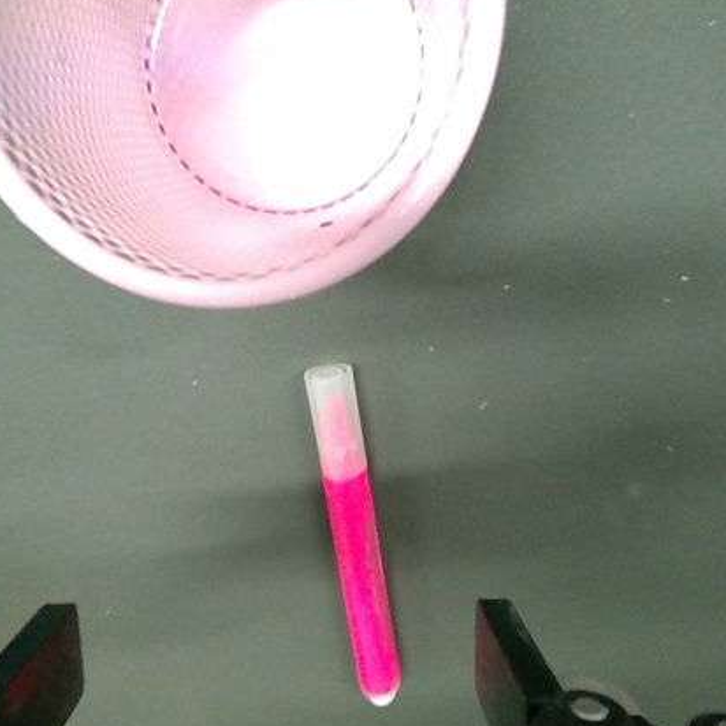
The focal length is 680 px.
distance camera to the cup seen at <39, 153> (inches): 5
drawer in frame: N.
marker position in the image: <355, 540>
